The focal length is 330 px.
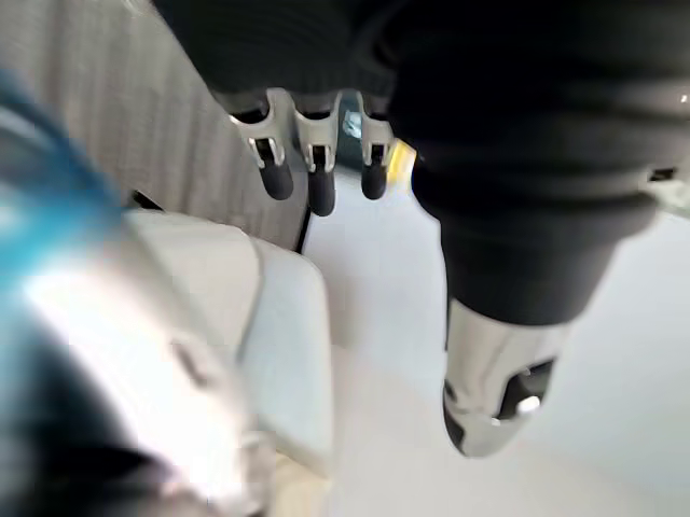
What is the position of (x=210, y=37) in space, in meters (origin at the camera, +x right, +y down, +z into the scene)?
(-0.027, -0.044, 0.062)

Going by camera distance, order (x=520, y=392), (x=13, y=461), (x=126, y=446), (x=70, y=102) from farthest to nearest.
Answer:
(x=70, y=102), (x=126, y=446), (x=13, y=461), (x=520, y=392)

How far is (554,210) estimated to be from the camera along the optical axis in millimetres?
43

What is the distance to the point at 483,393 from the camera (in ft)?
0.214

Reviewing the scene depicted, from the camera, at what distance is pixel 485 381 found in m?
0.063

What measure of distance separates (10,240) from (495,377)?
0.885 ft

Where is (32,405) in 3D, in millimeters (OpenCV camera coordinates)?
(-147, 63, 148)

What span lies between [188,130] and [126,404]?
798mm

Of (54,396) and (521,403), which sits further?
(54,396)

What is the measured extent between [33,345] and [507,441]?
0.698 ft

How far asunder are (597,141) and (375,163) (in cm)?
12.2

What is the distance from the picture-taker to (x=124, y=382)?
0.226 metres

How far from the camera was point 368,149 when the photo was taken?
14.9 centimetres

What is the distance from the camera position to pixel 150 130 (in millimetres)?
726

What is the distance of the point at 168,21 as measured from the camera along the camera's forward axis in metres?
0.062

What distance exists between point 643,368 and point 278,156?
1392 millimetres

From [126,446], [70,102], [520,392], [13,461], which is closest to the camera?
[520,392]

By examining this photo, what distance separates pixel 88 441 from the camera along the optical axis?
15.1cm

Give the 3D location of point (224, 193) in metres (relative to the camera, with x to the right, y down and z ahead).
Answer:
(-0.405, -0.232, 1.019)

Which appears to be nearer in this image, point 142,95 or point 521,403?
point 521,403

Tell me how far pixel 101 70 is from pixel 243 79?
76.0 centimetres

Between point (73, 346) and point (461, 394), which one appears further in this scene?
point (73, 346)

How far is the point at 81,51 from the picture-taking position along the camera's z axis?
1.838 ft
